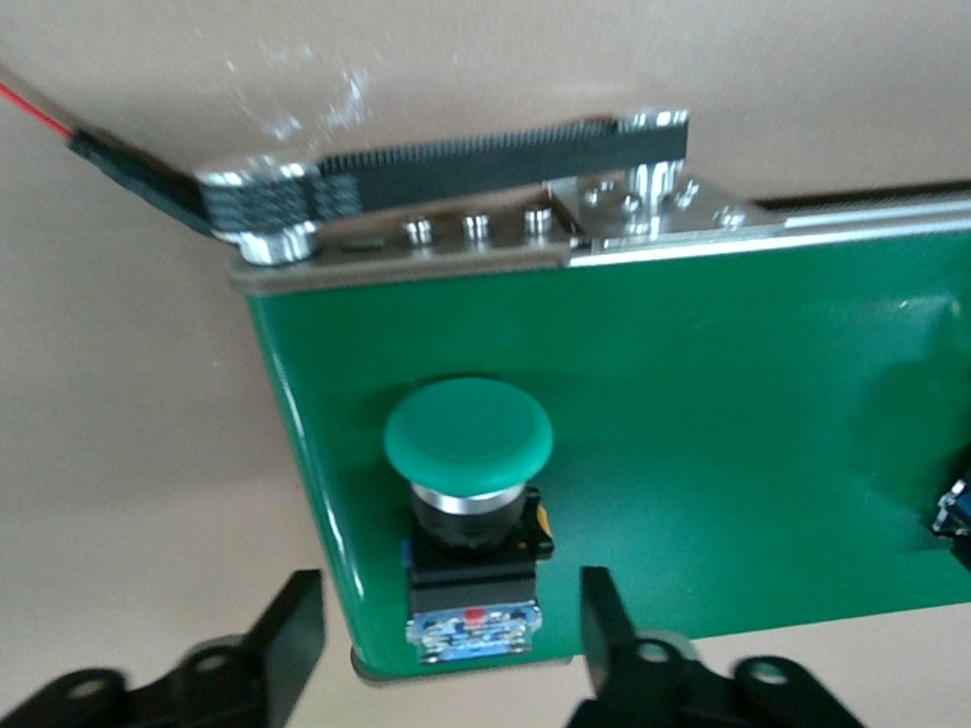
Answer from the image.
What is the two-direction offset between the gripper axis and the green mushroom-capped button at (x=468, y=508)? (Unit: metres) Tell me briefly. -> Roughly 0.005 m to the right and 0.028 m up.
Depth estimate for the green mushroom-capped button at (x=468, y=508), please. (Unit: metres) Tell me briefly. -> That's 0.149 m.
